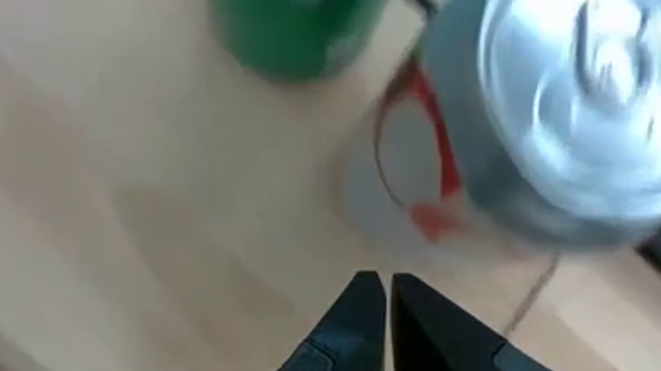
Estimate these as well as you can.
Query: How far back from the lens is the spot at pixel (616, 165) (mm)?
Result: 96 mm
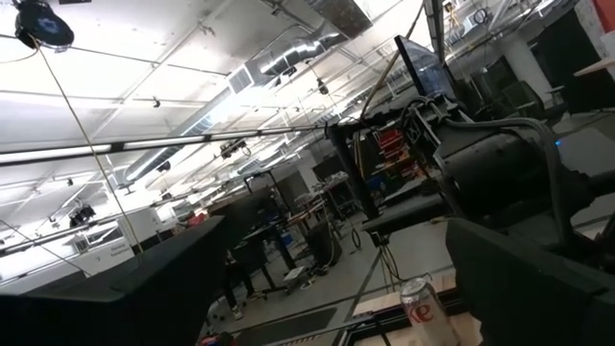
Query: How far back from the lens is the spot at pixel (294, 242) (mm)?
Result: 4988 mm
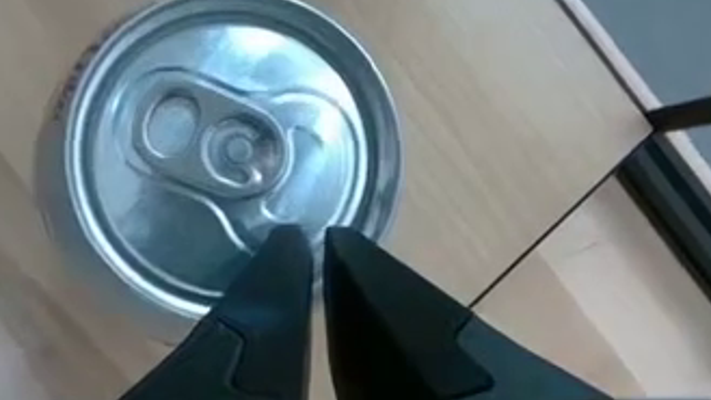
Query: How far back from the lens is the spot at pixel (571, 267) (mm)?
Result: 321 mm
